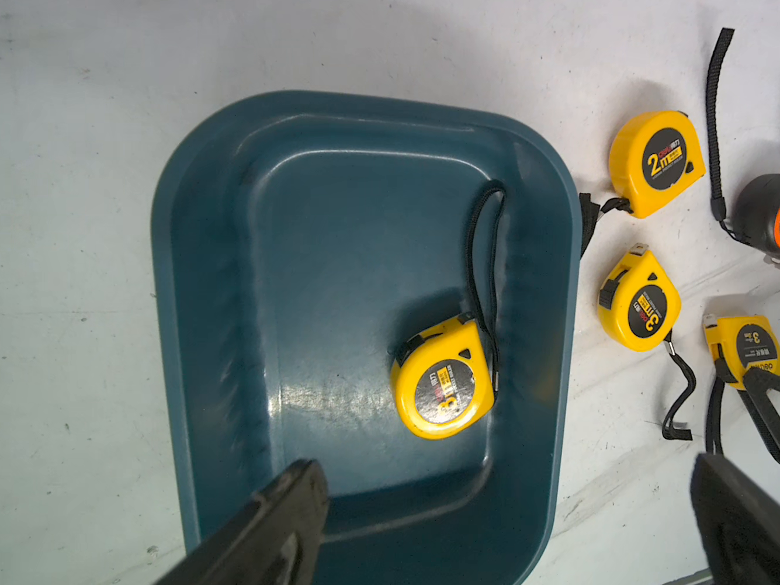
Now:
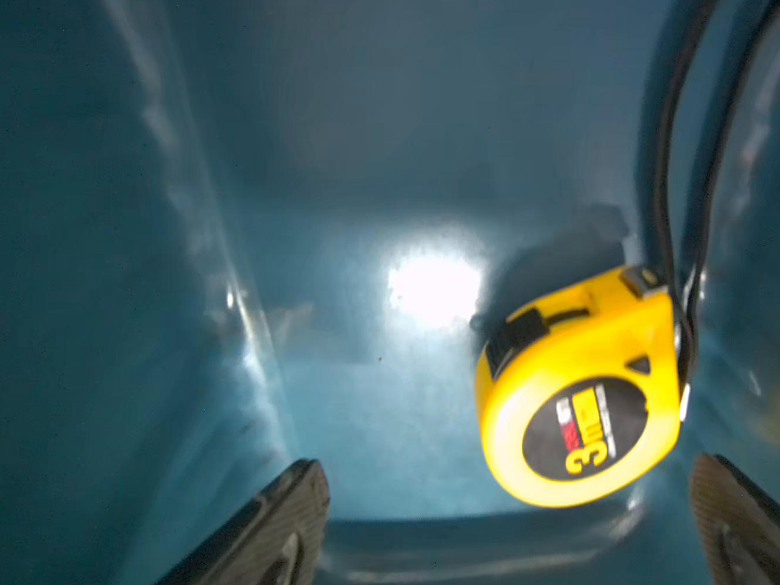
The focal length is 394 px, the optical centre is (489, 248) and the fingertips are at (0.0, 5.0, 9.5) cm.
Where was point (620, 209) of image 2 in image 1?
[457, 288]
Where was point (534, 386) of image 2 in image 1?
[418, 367]
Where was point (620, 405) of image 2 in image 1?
[459, 374]
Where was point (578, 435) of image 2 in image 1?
[442, 392]
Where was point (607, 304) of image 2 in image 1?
[449, 328]
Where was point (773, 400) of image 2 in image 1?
[537, 376]
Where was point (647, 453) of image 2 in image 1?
[477, 401]
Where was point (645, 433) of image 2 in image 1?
[474, 389]
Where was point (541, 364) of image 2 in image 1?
[421, 356]
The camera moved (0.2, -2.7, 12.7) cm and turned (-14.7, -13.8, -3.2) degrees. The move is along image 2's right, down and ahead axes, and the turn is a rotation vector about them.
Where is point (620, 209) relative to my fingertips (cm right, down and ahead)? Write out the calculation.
In image 1: (457, 288)
Lens distortion: small
Corrected for the turn = (457, 288) rotated by (14.7, 13.8, 3.2) degrees = (554, 187)
Shift in x = 554 - 620 = -66 px
Pixels from centre = 554 - 489 = 65 px
Depth = (focal length · move right - pixels from centre · move ahead) / shift = (394 · 0.2 - 65 · 12.7) / (-66) = (78.8 - 825.5) / (-66) = -746.7 / (-66) = 11.3 cm
Right of the camera = (x - centre x) · depth / focal length = (620 - 489) · 11.3 / 394 = 3.8 cm
Down from the camera = (y - centre y) · depth / focal length = (209 - 248) · 11.3 / 394 = -1.1 cm
Offset = (right, down, depth) - fingertips = (3.8, -1.1, 11.3) - (0.0, 5.0, 9.5) = (3.8, -6.1, 1.8) cm
Is that point where the fingertips would close? no
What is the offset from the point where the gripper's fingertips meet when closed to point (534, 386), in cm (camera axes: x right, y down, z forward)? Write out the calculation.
In image 1: (418, 367)
Lens distortion: small
Corrected for the turn = (418, 367) rotated by (14.7, 13.8, 3.2) degrees = (512, 260)
Shift in y = 260 - 386 = -126 px
Pixels from centre = 260 - 248 = 12 px
Depth = (focal length · move down - pixels from centre · move ahead) / shift = (394 · (-2.7) - 12 · 12.7) / (-126) = (-1063.8 - 152.4) / (-126) = -1216.2 / (-126) = 9.7 cm
Right of the camera ≈ 1.1 cm
Down from the camera ≈ 3.1 cm
Offset = (right, down, depth) - fingertips = (1.1, 3.1, 9.7) - (0.0, 5.0, 9.5) = (1.1, -1.9, 0.2) cm
Is that point where the fingertips would close? maybe
